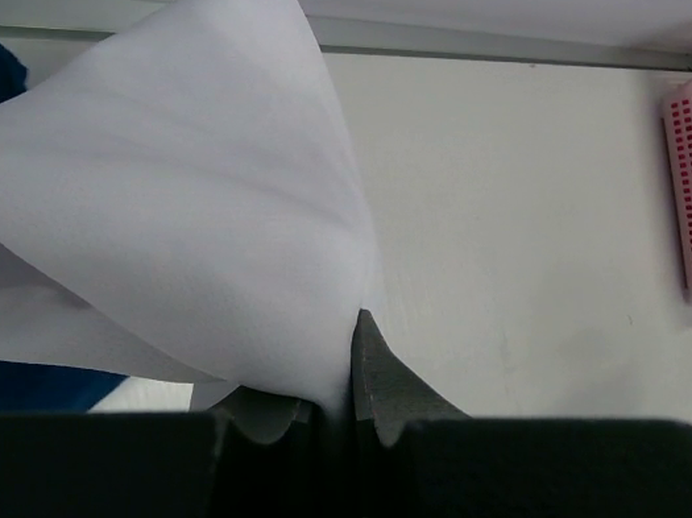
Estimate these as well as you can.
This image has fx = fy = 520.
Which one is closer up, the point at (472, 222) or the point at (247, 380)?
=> The nearer one is the point at (247, 380).
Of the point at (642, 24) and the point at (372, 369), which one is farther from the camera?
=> Looks like the point at (642, 24).
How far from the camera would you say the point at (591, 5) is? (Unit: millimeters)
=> It's 484 mm away.
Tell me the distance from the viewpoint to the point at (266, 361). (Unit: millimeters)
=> I'd estimate 101 mm.
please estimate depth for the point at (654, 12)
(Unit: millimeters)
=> Depth: 536 mm.
